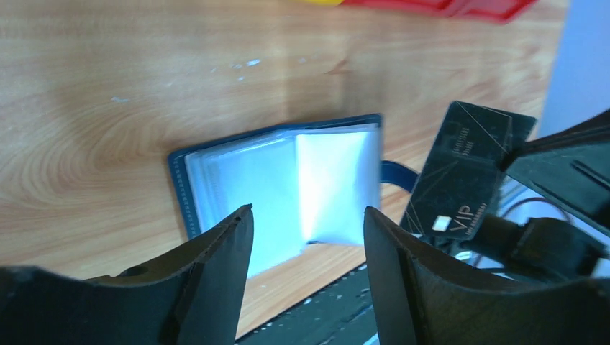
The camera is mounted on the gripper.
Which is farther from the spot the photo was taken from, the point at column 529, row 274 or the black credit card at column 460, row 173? point at column 529, row 274
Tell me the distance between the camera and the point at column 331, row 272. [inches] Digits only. 12.1
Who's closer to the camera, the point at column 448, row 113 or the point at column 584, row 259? point at column 448, row 113
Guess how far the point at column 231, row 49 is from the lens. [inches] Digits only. 7.3
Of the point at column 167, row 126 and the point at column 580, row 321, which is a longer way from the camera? point at column 167, row 126
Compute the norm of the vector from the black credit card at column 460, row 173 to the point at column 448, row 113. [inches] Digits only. 1.5
